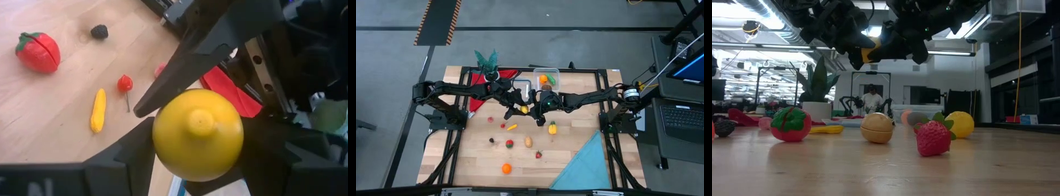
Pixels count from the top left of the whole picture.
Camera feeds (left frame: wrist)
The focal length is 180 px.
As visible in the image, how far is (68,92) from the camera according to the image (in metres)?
0.24

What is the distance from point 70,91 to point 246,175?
0.24 m

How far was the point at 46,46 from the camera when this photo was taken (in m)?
0.22

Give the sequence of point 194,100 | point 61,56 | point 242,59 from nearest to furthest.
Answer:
point 194,100, point 242,59, point 61,56

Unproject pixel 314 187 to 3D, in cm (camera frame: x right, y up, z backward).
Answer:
(3.7, -2.4, -4.9)

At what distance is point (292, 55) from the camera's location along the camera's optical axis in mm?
106

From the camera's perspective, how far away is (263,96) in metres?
0.13

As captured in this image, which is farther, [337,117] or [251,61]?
[337,117]

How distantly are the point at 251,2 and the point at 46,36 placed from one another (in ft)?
0.77

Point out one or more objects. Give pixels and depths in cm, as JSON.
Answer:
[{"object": "lemon", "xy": [198, 134], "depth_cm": 7.6}]

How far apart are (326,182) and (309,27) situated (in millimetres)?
90

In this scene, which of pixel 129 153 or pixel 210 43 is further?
pixel 210 43

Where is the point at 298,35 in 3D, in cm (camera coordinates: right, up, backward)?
(7.0, 3.5, -10.3)

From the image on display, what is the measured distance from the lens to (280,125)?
0.407 ft

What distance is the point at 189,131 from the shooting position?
0.08 m

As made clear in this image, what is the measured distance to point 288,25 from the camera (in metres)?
0.10

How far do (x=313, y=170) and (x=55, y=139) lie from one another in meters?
0.24

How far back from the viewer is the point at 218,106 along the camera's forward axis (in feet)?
0.28
